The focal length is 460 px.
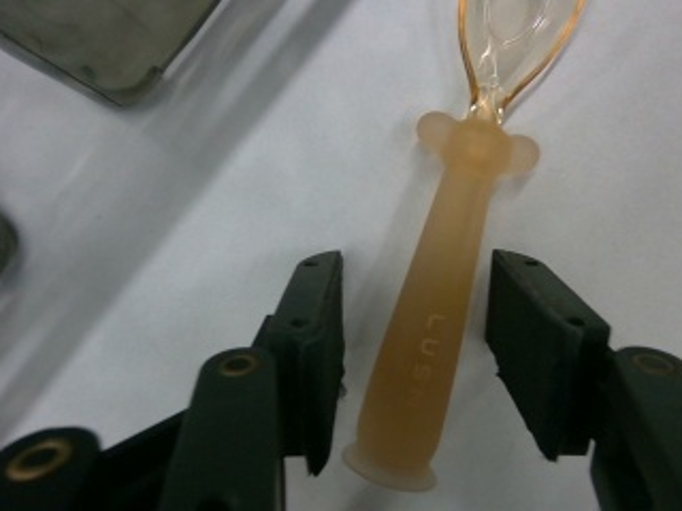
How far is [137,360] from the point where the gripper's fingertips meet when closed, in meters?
0.069

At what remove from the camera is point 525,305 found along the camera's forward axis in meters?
0.077

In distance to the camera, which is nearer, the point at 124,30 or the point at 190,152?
the point at 124,30

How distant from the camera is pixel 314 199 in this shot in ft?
0.365

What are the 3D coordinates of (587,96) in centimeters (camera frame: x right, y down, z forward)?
(5.9, -3.8, 10.7)

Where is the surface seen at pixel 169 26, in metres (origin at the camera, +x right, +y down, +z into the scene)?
(-0.037, -0.050, 0.103)

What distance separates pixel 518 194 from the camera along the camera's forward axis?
0.353 ft

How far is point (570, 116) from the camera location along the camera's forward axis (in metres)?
0.107

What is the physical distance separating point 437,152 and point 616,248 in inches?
1.95

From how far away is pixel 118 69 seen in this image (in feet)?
0.327

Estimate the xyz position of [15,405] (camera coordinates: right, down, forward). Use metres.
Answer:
(-0.077, 0.036, 0.116)

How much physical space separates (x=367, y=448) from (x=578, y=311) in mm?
53

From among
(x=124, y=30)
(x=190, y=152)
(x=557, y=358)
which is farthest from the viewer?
(x=190, y=152)

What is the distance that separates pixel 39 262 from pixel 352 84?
8.6 centimetres

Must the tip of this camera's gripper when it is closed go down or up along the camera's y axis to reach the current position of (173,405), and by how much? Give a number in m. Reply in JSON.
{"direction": "down", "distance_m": 0.028}

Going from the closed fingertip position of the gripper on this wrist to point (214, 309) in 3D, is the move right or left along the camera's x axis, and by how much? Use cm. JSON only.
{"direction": "left", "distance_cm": 4.9}

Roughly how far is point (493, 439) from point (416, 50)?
0.095 m

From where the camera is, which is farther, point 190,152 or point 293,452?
point 190,152

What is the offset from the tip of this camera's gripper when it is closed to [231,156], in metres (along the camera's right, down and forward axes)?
(-0.045, -0.031, 0.000)

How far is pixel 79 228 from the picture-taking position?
0.378ft

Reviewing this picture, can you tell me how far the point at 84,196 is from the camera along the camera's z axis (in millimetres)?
115

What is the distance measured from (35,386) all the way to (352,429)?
76 mm

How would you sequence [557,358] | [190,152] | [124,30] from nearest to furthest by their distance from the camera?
[557,358] < [124,30] < [190,152]

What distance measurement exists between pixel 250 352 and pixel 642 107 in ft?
0.348

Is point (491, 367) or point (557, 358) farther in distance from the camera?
point (491, 367)

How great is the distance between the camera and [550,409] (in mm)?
70

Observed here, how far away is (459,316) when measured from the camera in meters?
0.097
